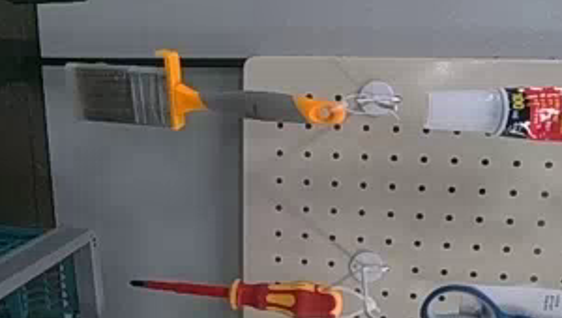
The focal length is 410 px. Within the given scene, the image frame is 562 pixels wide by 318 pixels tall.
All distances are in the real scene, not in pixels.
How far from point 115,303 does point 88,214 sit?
0.12 m

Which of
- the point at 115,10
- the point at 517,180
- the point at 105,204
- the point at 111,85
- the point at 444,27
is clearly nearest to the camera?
the point at 111,85

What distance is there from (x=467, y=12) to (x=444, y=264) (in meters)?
0.26

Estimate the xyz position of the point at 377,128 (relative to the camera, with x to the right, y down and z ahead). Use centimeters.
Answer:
(9.6, -3.0, 40.0)

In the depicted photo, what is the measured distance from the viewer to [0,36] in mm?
451

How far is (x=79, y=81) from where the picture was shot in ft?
1.20

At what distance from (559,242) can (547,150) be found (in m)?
0.09

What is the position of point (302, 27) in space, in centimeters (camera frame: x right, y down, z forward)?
(2.3, -14.2, 43.8)

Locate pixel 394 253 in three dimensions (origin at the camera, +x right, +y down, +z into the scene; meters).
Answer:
(0.117, 0.098, 0.415)

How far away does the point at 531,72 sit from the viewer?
14.45 inches

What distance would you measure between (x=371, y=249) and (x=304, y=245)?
0.07 metres

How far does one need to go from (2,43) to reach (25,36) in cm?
3.0

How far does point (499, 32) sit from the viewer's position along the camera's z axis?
0.41 meters

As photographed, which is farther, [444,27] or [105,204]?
[105,204]

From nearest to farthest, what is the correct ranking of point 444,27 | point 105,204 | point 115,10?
point 444,27 → point 115,10 → point 105,204

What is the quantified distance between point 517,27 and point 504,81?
75 mm

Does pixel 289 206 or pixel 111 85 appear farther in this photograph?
pixel 289 206

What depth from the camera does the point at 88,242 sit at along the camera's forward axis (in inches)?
13.91

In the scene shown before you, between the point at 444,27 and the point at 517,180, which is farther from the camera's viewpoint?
the point at 444,27

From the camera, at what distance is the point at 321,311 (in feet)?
1.14

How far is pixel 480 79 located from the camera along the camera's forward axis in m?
0.38

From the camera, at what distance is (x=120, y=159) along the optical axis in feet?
1.61

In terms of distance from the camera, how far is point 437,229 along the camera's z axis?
0.40m
